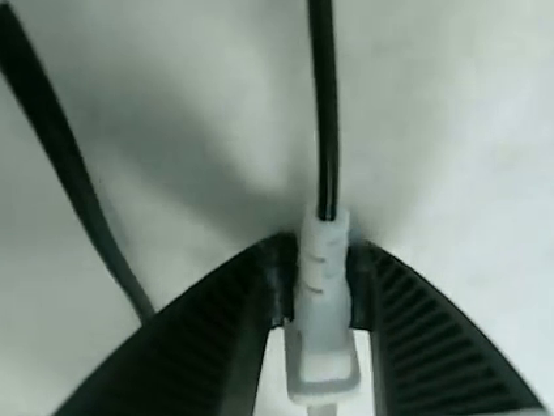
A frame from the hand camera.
[request] is the spot at pixel [131, 276] behind the spot at pixel [434, 212] depth-wise
[reply] Yes.
[request] What's the depth to the spot at pixel [214, 195]? Tell me briefly.
[reply] Estimated at 11.9 centimetres.
[request] Which is nearer to us in this shot, the spot at pixel [508, 106] or the spot at pixel [194, 259]? Answer in a sentence.
[reply] The spot at pixel [508, 106] is nearer the lens.
[request] The spot at pixel [365, 194] — depth? Tell me briefly.
[reply] Estimated at 11.6 centimetres.
[request] Measure the straight-line distance from the spot at pixel [508, 106] to the spot at pixel [365, 194]. Tell me briefly.
[reply] About 3.3 centimetres, straight-line.
[request] What's the depth of the spot at pixel [54, 147] in this frame? Tell me briefly.
[reply] Around 11.3 centimetres.
[request] How far are the spot at pixel [434, 212] and the spot at pixel [194, 259] from each other? Answer in a sentence.
[reply] I'd say 5.4 centimetres.
